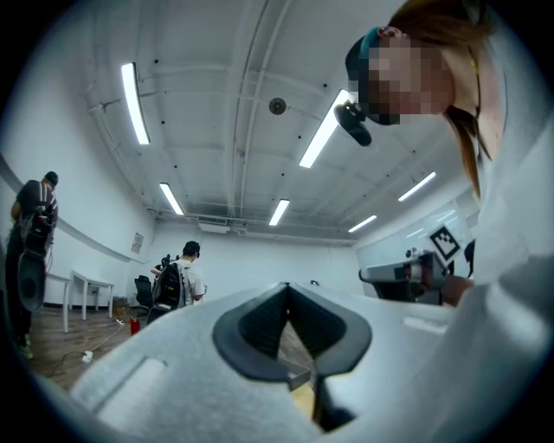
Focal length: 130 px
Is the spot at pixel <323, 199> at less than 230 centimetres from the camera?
no
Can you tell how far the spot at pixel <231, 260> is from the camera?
roughly 366.3 centimetres
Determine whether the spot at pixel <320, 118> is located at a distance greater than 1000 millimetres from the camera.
yes
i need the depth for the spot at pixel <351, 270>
roughly 479.1 centimetres
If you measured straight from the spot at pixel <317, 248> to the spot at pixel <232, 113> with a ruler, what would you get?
roughly 464.8 centimetres
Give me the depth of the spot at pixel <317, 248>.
roughly 474.9 centimetres
